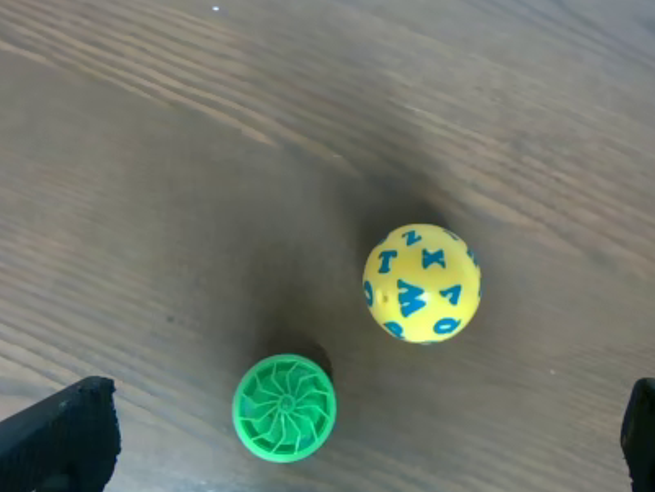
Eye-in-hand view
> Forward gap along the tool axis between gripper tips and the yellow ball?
15.5 centimeters.
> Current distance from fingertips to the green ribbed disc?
18.1 centimeters.
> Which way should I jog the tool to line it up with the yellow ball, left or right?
Right.
